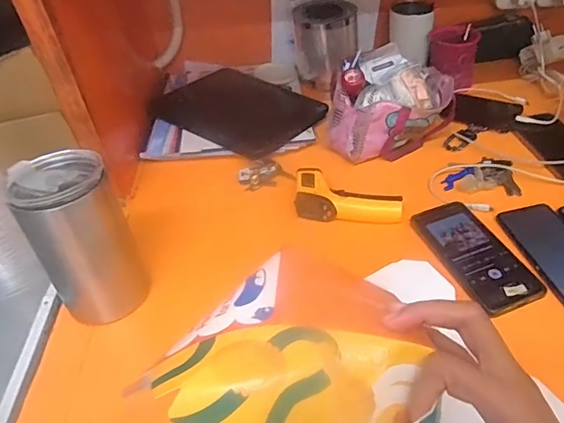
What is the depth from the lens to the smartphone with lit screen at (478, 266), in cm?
55.5
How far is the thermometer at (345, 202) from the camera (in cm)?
62.7
